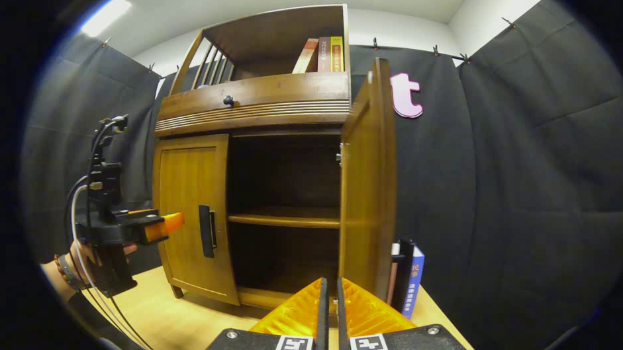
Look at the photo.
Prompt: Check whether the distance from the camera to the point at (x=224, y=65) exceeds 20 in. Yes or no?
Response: yes

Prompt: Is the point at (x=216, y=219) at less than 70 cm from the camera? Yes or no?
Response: yes

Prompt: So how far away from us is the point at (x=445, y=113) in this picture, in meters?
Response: 0.859 m

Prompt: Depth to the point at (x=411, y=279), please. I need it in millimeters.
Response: 425 mm

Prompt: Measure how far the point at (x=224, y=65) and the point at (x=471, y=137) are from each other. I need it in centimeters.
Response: 127.5 cm

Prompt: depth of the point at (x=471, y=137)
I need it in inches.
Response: 32.4 in

